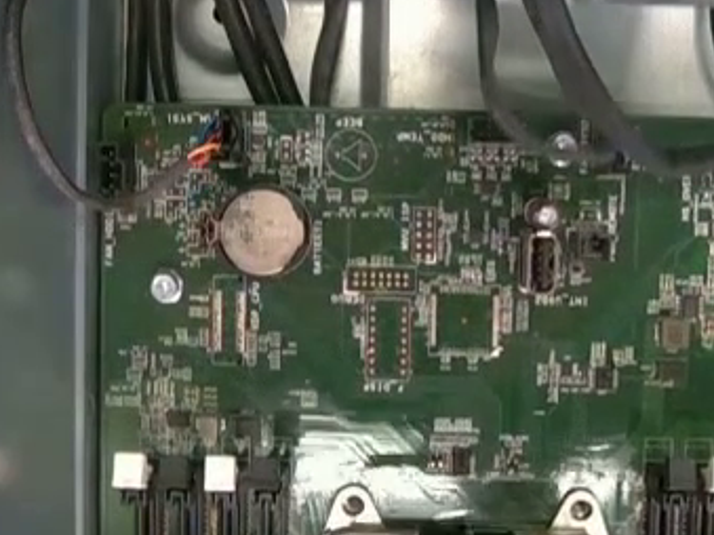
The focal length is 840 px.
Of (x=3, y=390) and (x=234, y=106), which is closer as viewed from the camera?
(x=3, y=390)

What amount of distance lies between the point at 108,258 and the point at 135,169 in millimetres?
23

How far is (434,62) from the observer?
8.43 inches

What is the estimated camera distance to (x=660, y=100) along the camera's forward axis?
0.210 metres

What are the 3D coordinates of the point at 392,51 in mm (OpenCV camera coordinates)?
(10, -56, 215)

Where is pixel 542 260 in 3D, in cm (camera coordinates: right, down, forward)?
(4.3, -0.2, 18.9)

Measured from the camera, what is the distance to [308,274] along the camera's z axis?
0.207 metres

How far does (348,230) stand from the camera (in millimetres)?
205

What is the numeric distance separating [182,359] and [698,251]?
0.130 meters

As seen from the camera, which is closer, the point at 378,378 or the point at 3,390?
the point at 3,390

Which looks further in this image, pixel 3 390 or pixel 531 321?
pixel 531 321

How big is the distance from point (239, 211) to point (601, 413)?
0.334 ft

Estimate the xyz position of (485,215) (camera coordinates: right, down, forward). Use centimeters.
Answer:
(3.2, -1.3, 20.3)

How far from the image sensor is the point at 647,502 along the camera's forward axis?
202 mm

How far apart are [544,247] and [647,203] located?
32 mm

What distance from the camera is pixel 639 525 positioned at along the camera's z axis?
0.205m

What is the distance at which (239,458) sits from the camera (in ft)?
0.657

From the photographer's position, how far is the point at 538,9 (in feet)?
0.430

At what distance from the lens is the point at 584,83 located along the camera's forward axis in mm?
143

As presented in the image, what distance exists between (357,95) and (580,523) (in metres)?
0.123

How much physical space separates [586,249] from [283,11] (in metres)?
0.100
